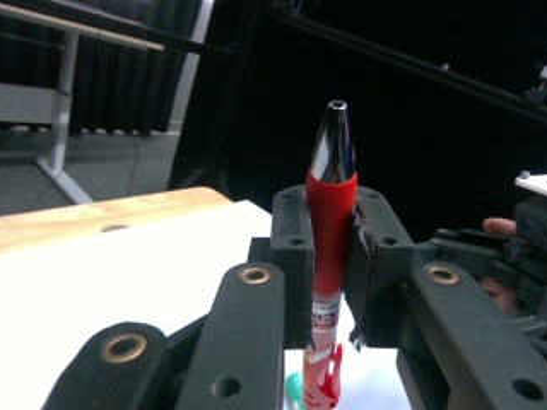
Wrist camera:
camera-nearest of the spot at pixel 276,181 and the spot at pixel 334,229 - the spot at pixel 334,229
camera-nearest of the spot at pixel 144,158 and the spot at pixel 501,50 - the spot at pixel 501,50
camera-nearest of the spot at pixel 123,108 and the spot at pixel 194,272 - the spot at pixel 194,272
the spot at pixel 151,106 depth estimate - 2.52 meters
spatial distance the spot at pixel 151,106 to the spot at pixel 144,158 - 0.43 meters
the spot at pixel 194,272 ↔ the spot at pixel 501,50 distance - 1.05 meters
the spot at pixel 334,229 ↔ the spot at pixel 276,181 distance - 1.38 meters
